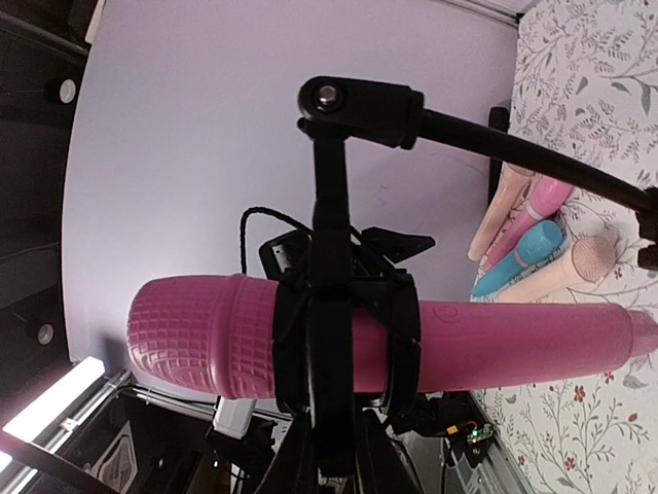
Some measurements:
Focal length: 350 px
**Tell me how far into the scene the spot at (x=61, y=162) sits, measured from the camera.**
2075 mm.

**For the spot at (x=345, y=120) and the spot at (x=351, y=58), whose distance to the camera is larger?**
The spot at (x=351, y=58).

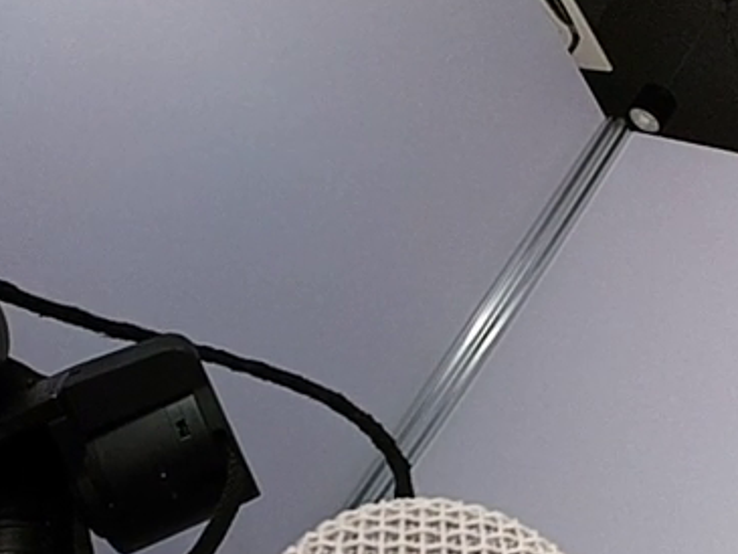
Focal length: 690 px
**Tell me how far into the scene the spot at (x=528, y=383) sits, measured from the camera.**
767 mm.

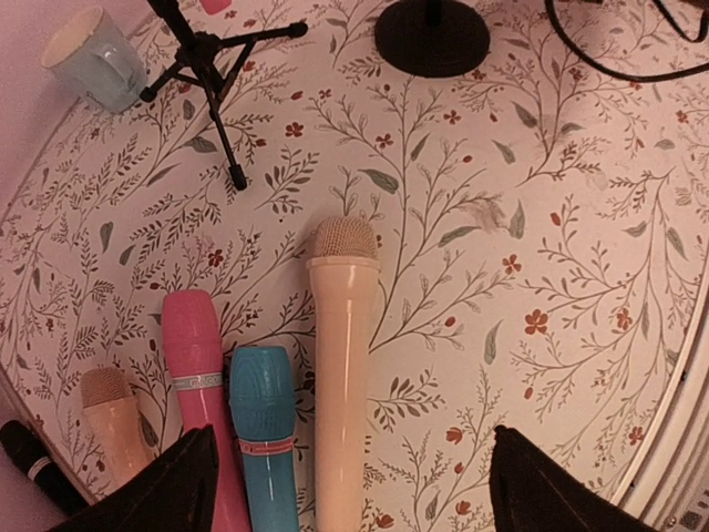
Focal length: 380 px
**Tell me how far into the scene the spot at (x=672, y=196) sits, measured from the camera.**
251 mm.

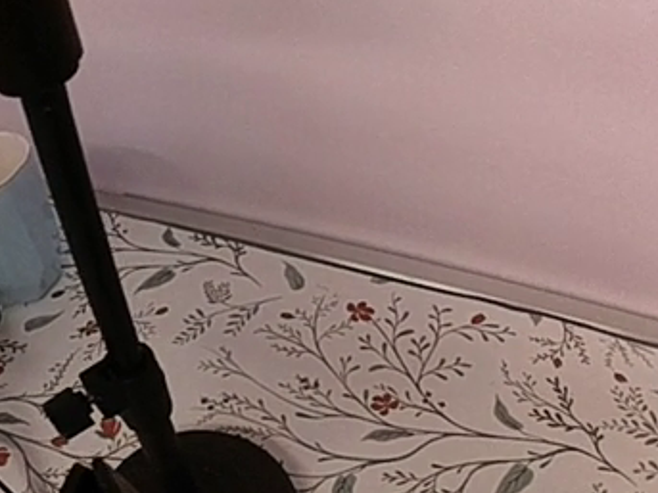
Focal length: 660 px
**Tell me how far into the scene the spot at (x=553, y=18) sits, measured from the camera.**
345 mm.

